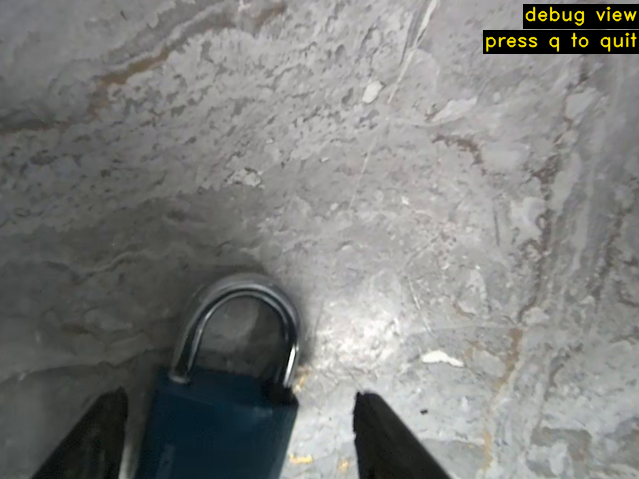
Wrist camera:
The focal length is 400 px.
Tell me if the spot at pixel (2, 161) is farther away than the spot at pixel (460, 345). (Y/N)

N

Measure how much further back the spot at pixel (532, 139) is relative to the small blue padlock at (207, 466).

about 0.035 meters

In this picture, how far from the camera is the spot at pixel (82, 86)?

about 0.080 meters

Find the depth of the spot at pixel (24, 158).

about 0.078 meters

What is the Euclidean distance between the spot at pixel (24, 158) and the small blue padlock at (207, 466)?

about 0.080 meters

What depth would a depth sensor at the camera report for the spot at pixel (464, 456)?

about 0.146 meters

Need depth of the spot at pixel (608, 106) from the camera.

about 0.140 meters

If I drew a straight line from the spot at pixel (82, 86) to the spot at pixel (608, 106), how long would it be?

about 0.154 meters

